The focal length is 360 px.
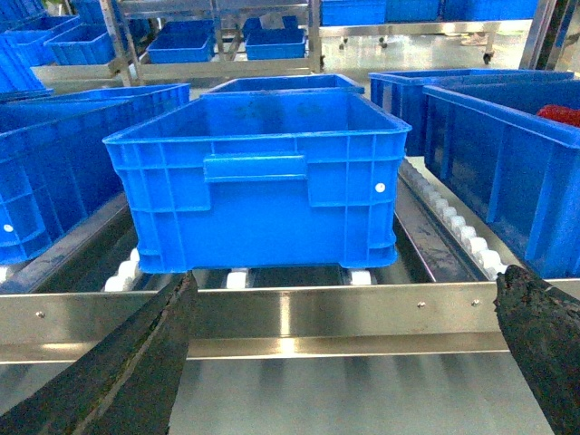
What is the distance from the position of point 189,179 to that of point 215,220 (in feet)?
0.17

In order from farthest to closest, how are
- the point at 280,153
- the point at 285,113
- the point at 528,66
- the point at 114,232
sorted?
the point at 528,66
the point at 285,113
the point at 114,232
the point at 280,153

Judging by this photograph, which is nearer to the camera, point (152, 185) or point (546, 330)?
point (546, 330)

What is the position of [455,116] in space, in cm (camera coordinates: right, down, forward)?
(27.6, -18.8, 62.6)

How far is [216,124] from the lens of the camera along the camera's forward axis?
760 millimetres

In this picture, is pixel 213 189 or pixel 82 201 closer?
pixel 213 189

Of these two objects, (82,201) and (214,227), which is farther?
(82,201)

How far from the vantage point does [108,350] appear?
0.07 meters

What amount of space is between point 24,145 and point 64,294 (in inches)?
8.79

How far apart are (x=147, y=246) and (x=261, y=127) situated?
1.410 feet

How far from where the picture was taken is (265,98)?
29.11 inches

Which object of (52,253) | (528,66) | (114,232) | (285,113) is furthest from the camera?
(528,66)

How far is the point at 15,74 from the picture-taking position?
110.6 centimetres

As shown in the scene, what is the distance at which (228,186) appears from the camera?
0.38 m

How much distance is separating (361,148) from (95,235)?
39.9 cm

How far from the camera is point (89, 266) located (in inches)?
19.53

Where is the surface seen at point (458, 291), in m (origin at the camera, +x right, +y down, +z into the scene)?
(0.165, 0.068, 0.369)

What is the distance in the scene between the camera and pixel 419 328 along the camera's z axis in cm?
37.8

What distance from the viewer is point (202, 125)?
2.366ft

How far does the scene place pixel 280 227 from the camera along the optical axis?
39.7cm

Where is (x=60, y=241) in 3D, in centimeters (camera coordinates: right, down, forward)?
(-32.4, 2.3, 49.7)

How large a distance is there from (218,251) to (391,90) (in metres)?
0.67

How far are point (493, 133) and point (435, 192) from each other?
16.3 centimetres
